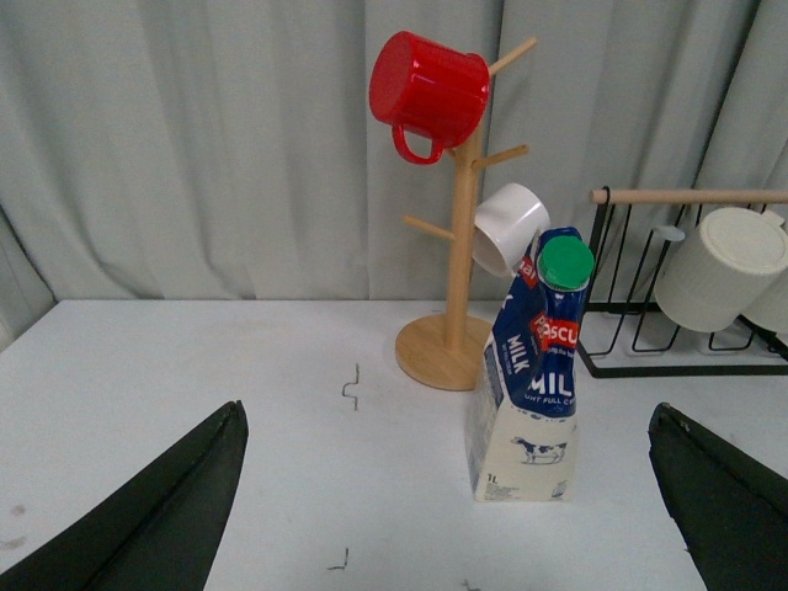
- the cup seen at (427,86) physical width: 89mm
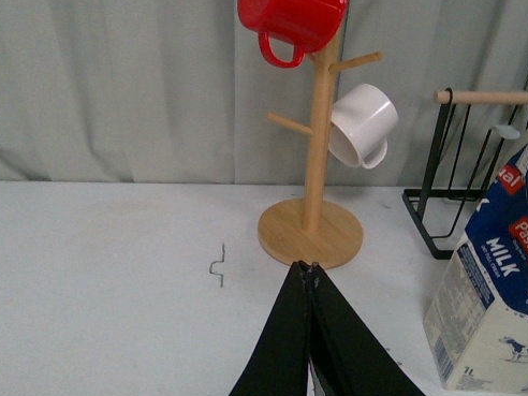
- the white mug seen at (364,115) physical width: 65mm
